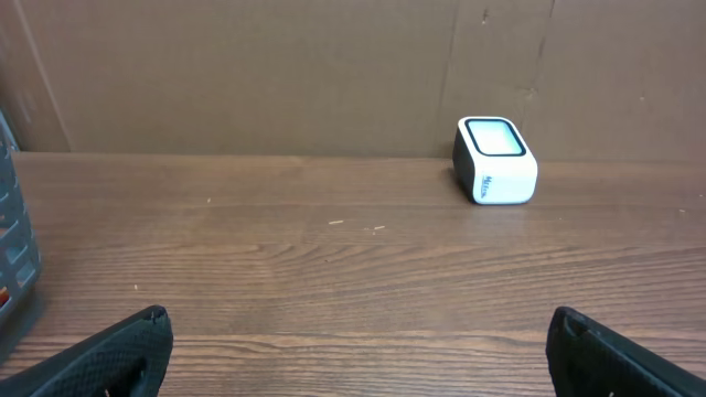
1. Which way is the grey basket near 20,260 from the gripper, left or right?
left
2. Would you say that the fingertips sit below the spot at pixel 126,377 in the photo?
no
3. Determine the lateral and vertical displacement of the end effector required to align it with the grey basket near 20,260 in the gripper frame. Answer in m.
0.247 to the left, 0.084 down
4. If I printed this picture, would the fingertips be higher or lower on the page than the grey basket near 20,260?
lower
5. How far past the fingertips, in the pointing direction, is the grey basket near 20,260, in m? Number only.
0.144
